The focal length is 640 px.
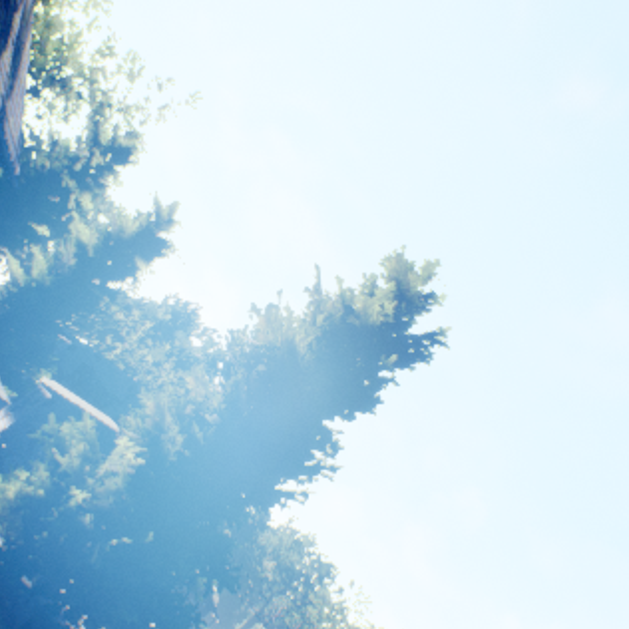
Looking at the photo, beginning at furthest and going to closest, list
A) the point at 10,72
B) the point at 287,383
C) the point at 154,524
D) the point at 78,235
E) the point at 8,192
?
the point at 8,192
the point at 78,235
the point at 287,383
the point at 154,524
the point at 10,72

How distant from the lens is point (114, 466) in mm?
16071

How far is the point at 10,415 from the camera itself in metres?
36.2

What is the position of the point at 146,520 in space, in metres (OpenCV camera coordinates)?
(-4.53, 5.55, 16.38)

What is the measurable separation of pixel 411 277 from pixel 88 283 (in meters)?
20.4

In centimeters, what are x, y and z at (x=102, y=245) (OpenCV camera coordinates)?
(-1211, -377, 3539)

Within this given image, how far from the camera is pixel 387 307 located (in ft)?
63.1

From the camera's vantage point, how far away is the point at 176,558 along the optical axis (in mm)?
15529

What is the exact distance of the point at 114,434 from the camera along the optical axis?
3741 cm

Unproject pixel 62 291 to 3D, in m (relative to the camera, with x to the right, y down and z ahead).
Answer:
(-13.04, -1.08, 31.85)

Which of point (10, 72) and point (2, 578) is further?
point (2, 578)

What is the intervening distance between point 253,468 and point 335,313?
231 inches

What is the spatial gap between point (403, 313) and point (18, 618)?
1359 cm

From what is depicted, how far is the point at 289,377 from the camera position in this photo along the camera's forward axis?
60.1 ft

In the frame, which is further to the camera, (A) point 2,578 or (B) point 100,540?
(A) point 2,578

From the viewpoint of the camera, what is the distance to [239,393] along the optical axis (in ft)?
62.8

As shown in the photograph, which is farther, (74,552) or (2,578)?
(2,578)

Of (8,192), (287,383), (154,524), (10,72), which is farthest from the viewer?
(8,192)

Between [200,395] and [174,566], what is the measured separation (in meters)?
5.41

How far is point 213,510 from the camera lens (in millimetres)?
17130

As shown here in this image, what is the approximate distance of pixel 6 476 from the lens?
1513 centimetres

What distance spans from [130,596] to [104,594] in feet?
2.26

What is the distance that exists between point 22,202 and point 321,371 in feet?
154
